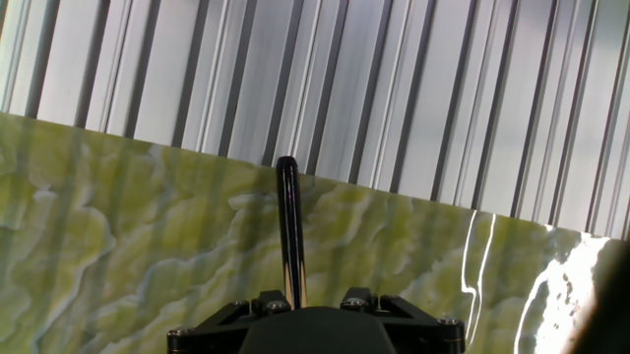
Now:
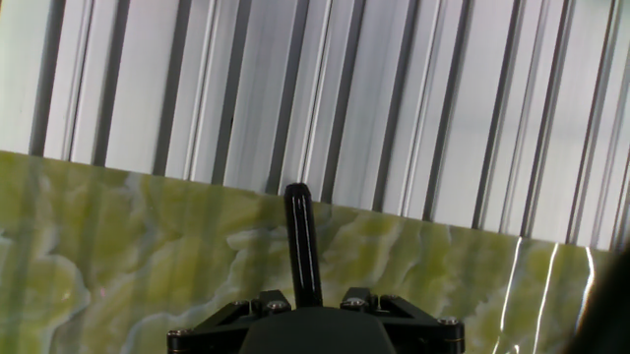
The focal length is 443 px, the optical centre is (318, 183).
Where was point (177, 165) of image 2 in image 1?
[191, 140]
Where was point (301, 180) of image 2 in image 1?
[291, 154]
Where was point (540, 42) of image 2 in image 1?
[488, 51]
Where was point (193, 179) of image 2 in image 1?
[203, 151]
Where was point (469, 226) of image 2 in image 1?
[428, 199]
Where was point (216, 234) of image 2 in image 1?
[219, 196]
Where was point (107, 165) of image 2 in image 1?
[135, 137]
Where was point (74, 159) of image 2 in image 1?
[109, 132]
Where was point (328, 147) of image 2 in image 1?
[312, 130]
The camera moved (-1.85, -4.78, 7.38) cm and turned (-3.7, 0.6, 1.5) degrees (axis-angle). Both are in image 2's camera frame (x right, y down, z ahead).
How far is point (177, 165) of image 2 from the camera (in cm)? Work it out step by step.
Same point in image 1: (191, 140)
Lens distortion: small
Without the rotation = (191, 140) rotated by (3.7, -0.6, -1.5) degrees = (183, 114)
Parallax in y = 114 − 165 = -51 px
Pixels from centre = 114 − 183 = -69 px
Depth = (focal length × move down − pixels from centre × move ahead) ÷ parallax = (443 × (-4.78) − (-69) × 7.38) ÷ (-51) = (-2117.54 − (-509.22)) ÷ (-51) = -1608.32 ÷ (-51) = 31.5 cm
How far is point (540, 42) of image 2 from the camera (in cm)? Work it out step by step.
Same point in image 1: (488, 51)
Lens distortion: small
Without the rotation = (488, 51) rotated by (3.7, -0.6, -1.5) degrees = (482, 15)
Parallax in x = 482 − 540 = -58 px
Pixels from centre = 482 − 318 = 164 px
Depth = (focal length × move right − pixels from centre × move ahead) ÷ parallax = (443 × (-1.85) − 164 × 7.38) ÷ (-58) = (-819.55 − 1210.32) ÷ (-58) = -2029.87 ÷ (-58) = 35.0 cm
